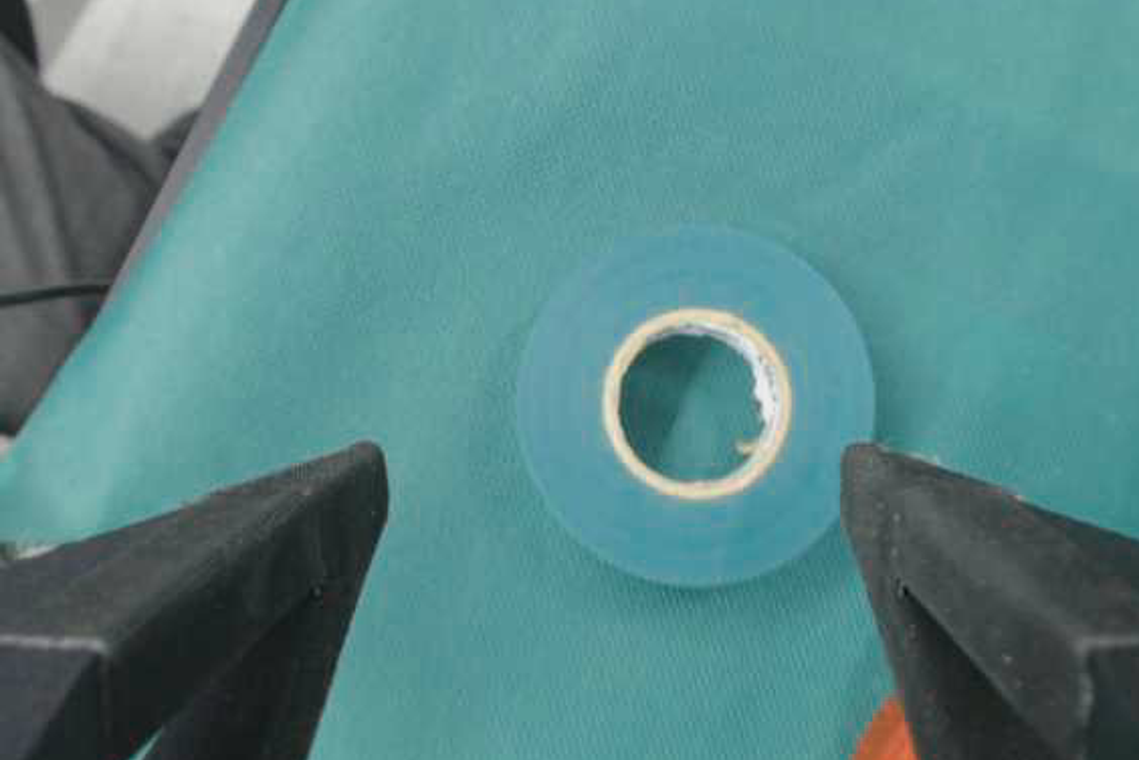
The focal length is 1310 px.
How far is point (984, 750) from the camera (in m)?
0.120
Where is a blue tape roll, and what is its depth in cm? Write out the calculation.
Position in the image: (667, 538)
Edge pixels: (627, 570), (757, 239)
Size in pixels = √((757 − 627)² + (570 − 239)²) = 356 px
True size ≈ 6.8 cm
Depth = focal length × true size / size in pixels = 1310 × 6.8 / 356 = 25.0 cm
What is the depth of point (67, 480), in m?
0.257
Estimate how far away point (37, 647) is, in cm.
8.7
